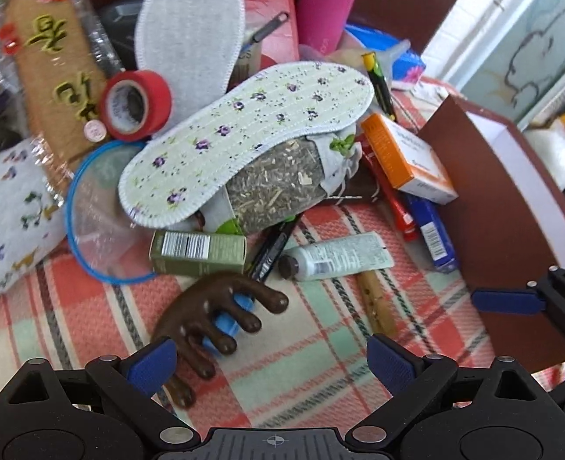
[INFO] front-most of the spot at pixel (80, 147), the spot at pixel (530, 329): spot at pixel (80, 147)
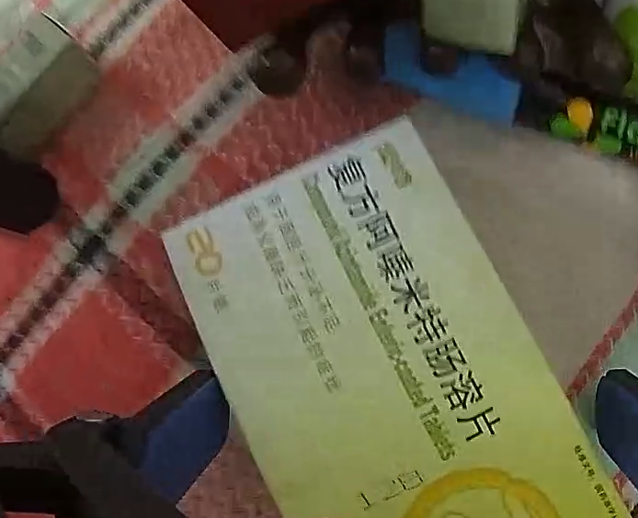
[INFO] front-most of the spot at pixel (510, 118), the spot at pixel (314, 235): spot at pixel (314, 235)
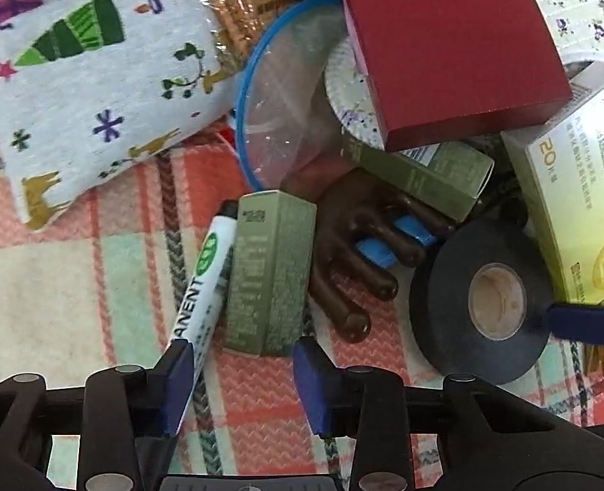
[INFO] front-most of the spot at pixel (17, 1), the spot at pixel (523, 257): spot at pixel (17, 1)
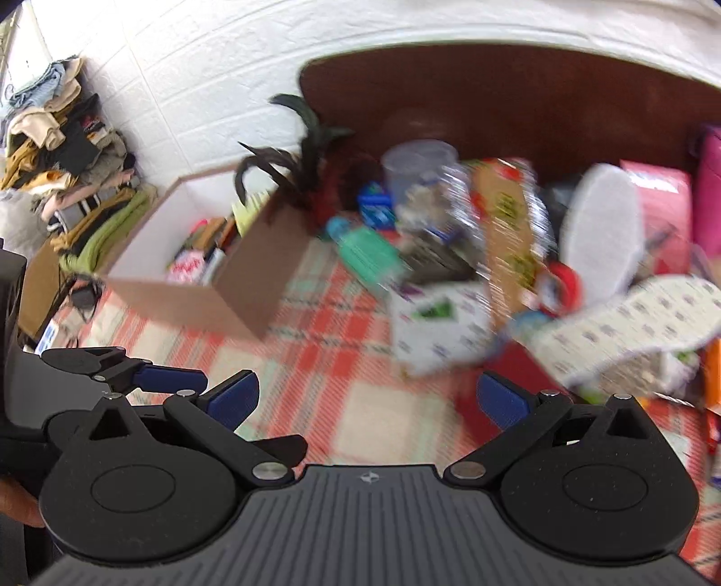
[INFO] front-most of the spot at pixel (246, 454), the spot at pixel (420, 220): spot at pixel (246, 454)
